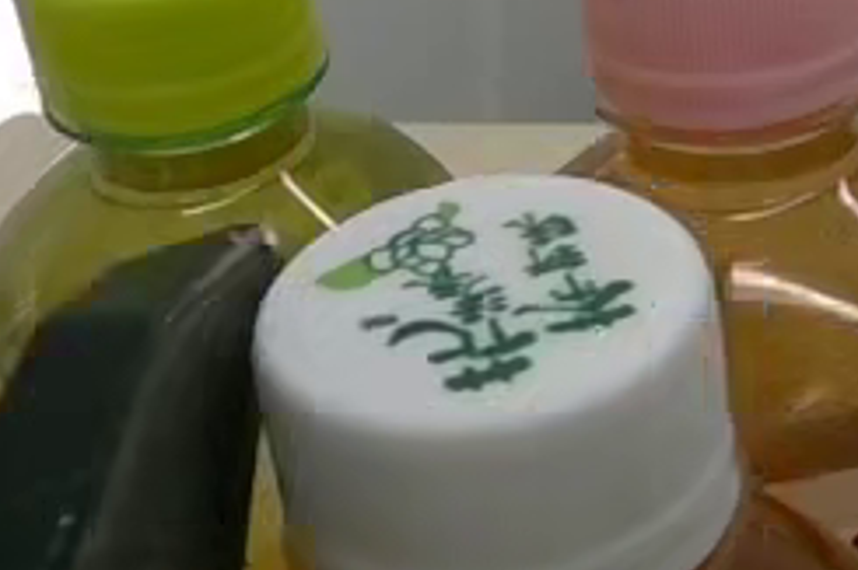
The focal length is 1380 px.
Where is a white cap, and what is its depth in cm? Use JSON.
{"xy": [488, 400], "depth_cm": 7.8}
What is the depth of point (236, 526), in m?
0.088
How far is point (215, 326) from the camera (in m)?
0.089
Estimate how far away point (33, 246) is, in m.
0.141
